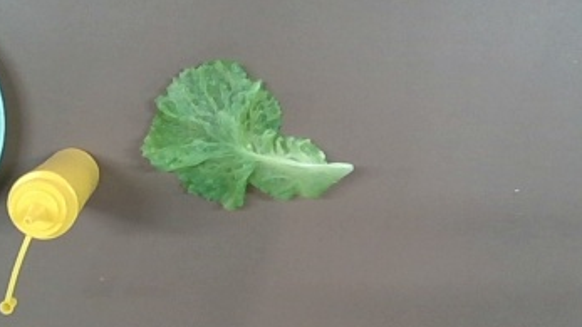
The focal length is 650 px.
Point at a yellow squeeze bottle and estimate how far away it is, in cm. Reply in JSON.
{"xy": [46, 200], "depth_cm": 42.8}
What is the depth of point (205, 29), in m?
0.549
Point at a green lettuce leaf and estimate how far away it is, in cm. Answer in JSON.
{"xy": [213, 133], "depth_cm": 54.9}
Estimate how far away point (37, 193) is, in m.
0.428
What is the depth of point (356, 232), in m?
0.586
